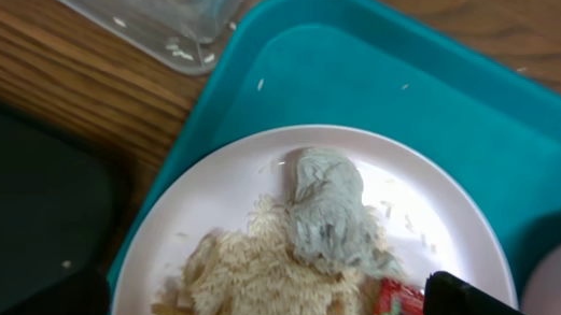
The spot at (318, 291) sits 16.5 centimeters from the camera.
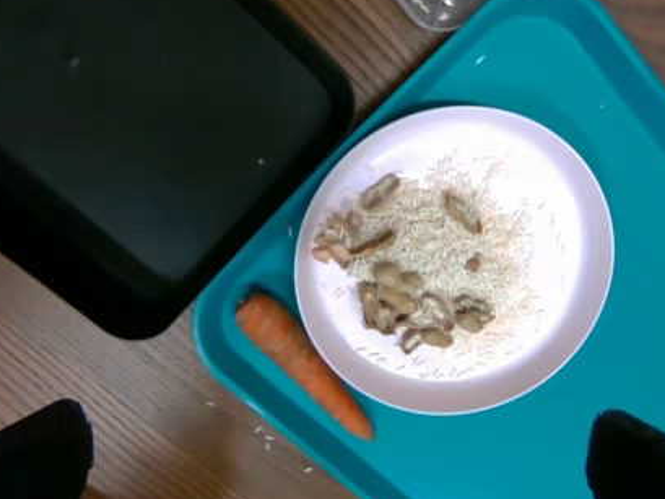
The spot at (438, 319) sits 30.7 centimeters from the camera.
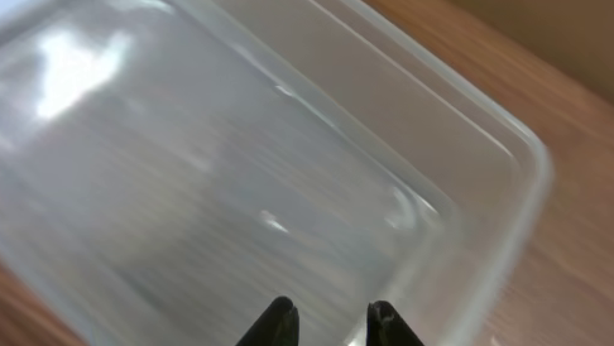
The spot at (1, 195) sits 25.7 centimeters from the camera.
